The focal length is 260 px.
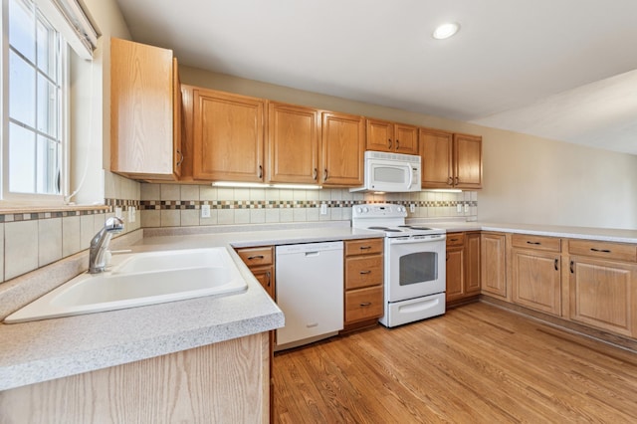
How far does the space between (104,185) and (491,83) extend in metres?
3.28

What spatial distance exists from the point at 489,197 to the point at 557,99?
141cm

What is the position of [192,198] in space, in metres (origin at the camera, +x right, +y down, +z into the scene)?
(-1.09, -0.12, 2.24)

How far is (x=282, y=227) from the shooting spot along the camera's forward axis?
8.38ft

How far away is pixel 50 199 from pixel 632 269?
11.8 feet

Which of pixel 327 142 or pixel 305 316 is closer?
pixel 305 316

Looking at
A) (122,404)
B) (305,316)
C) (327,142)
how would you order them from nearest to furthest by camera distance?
(122,404) < (305,316) < (327,142)

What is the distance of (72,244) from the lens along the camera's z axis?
1.04 meters

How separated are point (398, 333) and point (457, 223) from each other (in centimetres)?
192

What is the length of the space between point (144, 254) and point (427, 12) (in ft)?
7.23

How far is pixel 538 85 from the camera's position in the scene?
102 inches

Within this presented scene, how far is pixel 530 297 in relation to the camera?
252 centimetres

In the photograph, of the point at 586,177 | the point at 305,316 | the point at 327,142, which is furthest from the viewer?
the point at 586,177

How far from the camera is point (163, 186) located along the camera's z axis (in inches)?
84.5

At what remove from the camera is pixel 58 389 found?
0.50 m

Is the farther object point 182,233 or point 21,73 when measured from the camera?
point 182,233

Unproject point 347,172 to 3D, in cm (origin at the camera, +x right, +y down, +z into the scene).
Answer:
(29, -39, 255)

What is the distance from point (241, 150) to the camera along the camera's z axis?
2.10 m

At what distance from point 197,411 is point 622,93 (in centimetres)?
476

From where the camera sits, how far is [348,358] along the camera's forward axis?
1908mm

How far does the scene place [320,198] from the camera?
278cm

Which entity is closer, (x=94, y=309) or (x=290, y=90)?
(x=94, y=309)

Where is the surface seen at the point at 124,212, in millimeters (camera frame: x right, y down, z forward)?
(-1246, 3, 1668)
